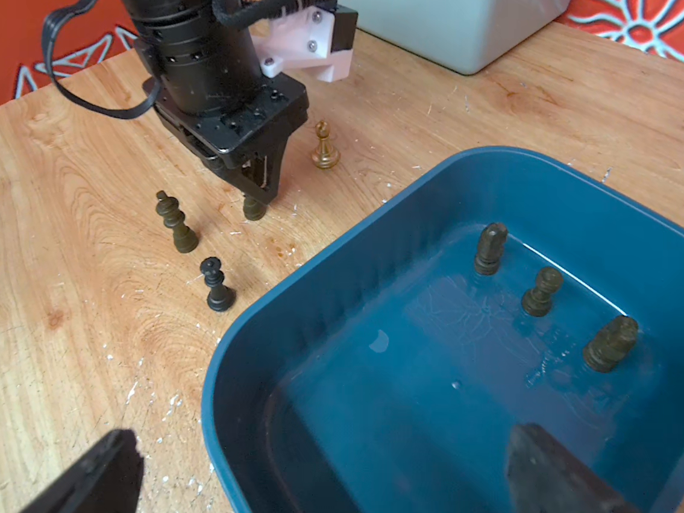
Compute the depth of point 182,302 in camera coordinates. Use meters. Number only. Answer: 0.297
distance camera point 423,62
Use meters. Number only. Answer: 0.462
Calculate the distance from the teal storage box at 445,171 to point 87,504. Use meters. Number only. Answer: 0.243
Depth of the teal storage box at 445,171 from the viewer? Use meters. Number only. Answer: 0.268
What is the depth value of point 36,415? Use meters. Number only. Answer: 0.256
